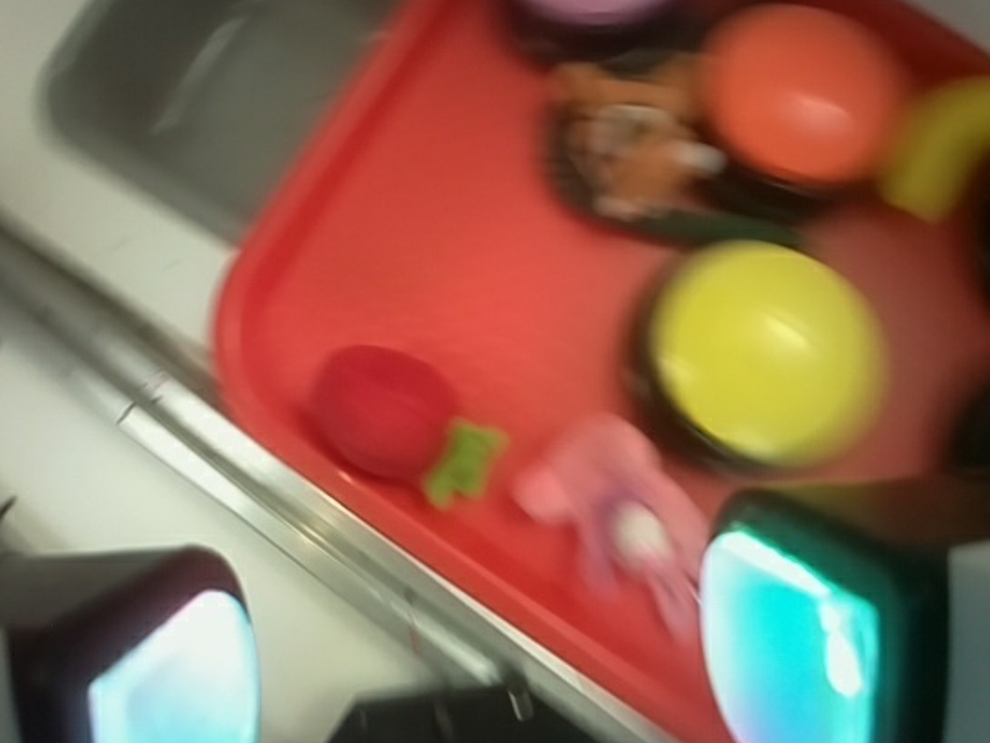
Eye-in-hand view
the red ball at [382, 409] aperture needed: 50 mm.
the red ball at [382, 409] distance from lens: 203 mm.
